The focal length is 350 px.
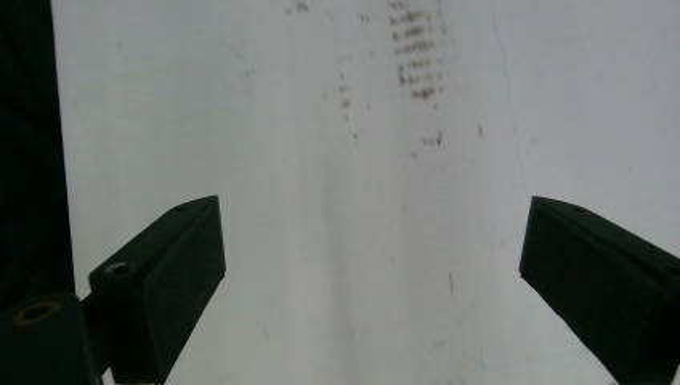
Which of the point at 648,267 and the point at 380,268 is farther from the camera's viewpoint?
the point at 380,268

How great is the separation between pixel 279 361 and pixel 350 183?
0.12m

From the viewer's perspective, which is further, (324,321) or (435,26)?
(435,26)

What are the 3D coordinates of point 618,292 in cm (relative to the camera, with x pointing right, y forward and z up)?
(5.4, 6.7, -1.9)

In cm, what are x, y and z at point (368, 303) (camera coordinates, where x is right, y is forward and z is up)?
(1.9, 22.8, -7.3)

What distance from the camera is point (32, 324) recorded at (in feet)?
0.18

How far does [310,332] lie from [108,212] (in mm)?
150

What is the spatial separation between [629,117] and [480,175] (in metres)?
0.12

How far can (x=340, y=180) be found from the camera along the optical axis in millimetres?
233

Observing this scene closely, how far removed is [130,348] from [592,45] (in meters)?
0.33

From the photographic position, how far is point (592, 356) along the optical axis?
23.7 cm

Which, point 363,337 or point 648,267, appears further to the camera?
point 363,337

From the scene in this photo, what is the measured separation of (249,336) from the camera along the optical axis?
22.2 centimetres

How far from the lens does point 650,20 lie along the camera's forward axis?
259mm

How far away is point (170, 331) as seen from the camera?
7.0cm

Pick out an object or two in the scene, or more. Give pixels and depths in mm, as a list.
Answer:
- bare white sheet [361, 161]: 235 mm

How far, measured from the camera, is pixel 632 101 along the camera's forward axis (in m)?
0.25

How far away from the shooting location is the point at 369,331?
0.745 ft
